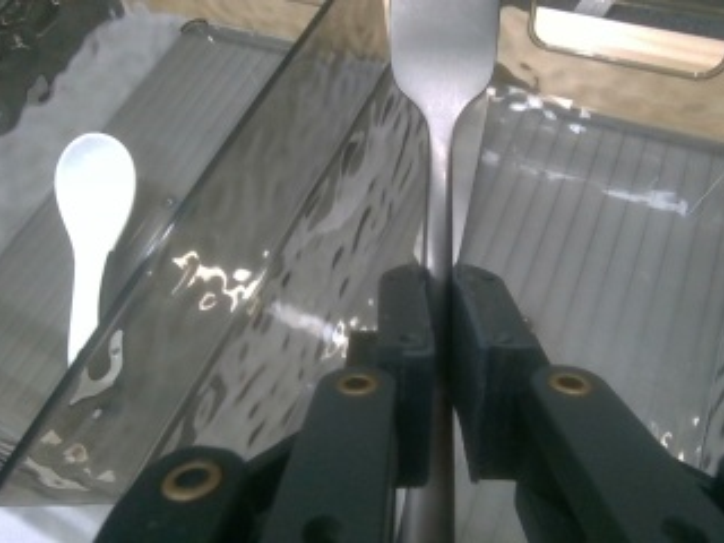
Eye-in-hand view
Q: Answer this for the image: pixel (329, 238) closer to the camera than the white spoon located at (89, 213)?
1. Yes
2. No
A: 1. Yes
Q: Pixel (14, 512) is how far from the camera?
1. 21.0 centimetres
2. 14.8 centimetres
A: 1. 21.0 centimetres
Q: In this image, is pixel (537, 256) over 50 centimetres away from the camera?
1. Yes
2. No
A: 2. No
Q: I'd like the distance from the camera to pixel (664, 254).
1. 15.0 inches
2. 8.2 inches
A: 2. 8.2 inches
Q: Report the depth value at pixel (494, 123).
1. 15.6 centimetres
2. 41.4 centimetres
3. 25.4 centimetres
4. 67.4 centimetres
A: 3. 25.4 centimetres
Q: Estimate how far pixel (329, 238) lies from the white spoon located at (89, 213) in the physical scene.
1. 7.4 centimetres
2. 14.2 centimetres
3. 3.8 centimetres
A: 2. 14.2 centimetres
